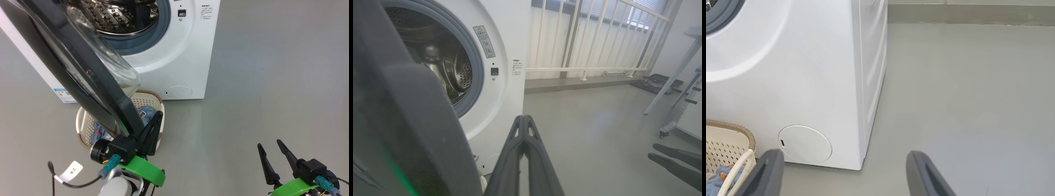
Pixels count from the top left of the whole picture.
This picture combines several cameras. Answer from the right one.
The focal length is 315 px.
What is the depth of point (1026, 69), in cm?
82.3
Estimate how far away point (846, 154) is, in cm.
56.0
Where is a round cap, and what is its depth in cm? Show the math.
Pixel: (805, 144)
Opposite edges: (779, 142), (832, 148)
Size in pixels = √((832 - 779)² + (148 - 142)²) = 53 px
Physical size ≈ 10.1 cm
Depth = focal length · physical size / size in pixels = 315 · 10.1 / 53 = 60.0 cm
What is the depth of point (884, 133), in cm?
68.3
